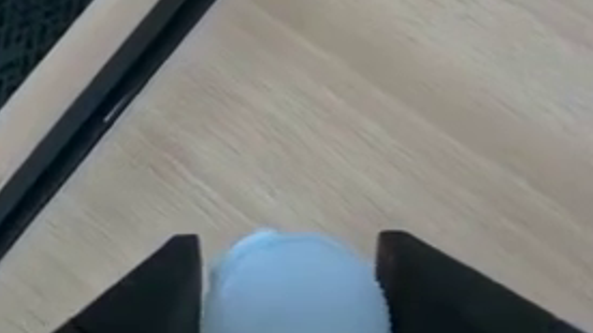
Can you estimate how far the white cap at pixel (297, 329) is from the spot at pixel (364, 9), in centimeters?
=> 9.8
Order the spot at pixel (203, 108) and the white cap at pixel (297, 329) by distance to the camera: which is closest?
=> white cap at pixel (297, 329)
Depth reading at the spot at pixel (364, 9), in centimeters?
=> 17.1
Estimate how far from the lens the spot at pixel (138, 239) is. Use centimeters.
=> 16.2
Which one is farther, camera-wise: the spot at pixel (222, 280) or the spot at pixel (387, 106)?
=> spot at pixel (387, 106)
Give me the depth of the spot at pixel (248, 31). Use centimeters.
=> 17.0
